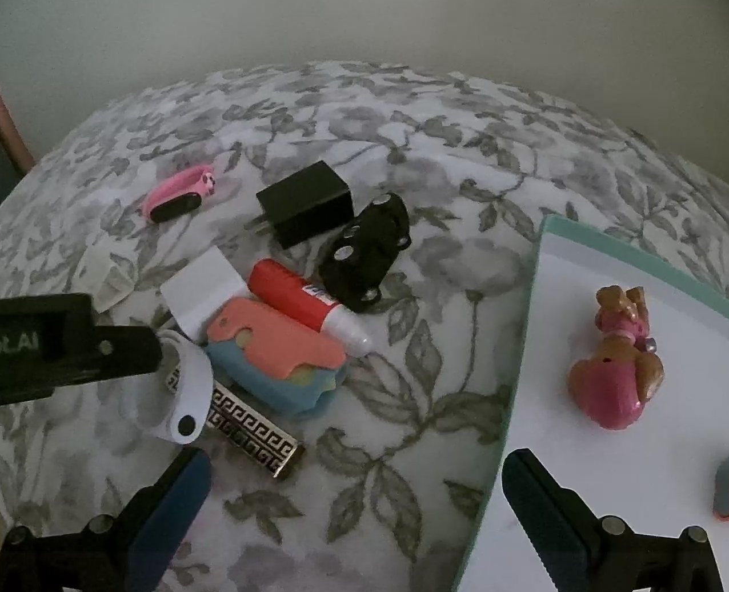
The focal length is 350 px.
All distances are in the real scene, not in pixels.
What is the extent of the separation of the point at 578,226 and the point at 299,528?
0.723 feet

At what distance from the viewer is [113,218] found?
0.27 m

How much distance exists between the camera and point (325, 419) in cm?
15.8

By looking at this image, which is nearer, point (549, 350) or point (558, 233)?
point (549, 350)

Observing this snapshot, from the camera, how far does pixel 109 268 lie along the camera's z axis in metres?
0.19

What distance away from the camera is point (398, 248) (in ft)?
0.69

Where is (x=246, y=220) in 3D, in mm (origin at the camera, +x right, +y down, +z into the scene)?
(-84, -56, 242)

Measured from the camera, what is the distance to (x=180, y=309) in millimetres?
169

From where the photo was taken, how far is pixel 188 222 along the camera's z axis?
25.0cm

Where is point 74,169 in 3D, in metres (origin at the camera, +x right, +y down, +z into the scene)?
(-0.437, -0.217, 0.379)

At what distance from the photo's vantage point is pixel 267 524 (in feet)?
0.42

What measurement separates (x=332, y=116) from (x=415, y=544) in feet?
1.17

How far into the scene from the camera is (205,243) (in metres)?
0.23

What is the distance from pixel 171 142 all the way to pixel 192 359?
13.14 inches

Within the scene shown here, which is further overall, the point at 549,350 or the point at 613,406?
the point at 549,350

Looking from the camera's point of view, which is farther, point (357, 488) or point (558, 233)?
point (558, 233)

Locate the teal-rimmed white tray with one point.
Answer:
(529, 347)

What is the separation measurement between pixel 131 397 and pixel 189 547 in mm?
79
